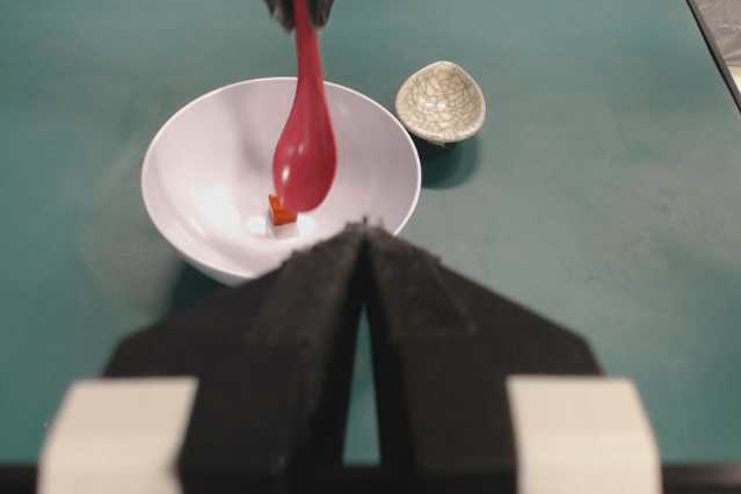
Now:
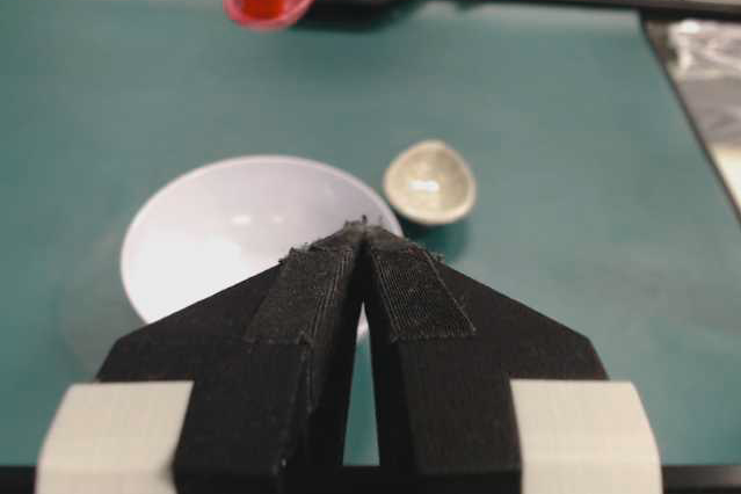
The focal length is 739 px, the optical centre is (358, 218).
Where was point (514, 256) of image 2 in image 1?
[526, 174]
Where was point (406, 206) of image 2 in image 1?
[418, 125]
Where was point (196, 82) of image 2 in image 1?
[204, 6]
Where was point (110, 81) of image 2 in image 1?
[118, 6]
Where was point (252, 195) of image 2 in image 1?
[264, 116]
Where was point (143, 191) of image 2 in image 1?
[155, 116]
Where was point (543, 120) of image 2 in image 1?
[555, 38]
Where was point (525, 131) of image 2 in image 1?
[537, 50]
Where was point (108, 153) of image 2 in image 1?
[119, 79]
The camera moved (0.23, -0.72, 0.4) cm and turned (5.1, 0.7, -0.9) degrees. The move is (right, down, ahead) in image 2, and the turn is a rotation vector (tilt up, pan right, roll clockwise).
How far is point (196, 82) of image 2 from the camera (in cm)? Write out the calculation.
Same point in image 1: (204, 6)
Lens distortion: small
Corrected for the turn = (204, 6) rotated by (-5.1, -0.7, 0.9) degrees = (201, 73)
Parallax in y = 73 - 82 = -9 px, too small to triangulate
Depth by eye ≈ 49.8 cm
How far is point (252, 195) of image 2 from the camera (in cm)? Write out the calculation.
Same point in image 1: (264, 116)
Lens distortion: small
Corrected for the turn = (264, 116) rotated by (-5.1, -0.7, 0.9) degrees = (257, 181)
Parallax in y = 181 - 195 = -14 px
Pixels from centre = 181 - 218 = -37 px
Depth = (focal length × move down - pixels from centre × move ahead) / parallax = (739 × (-0.72) - (-37) × 0.4) / (-14) = (-532.08 - (-14.8)) / (-14) = -517.28 / (-14) = 36.9 cm
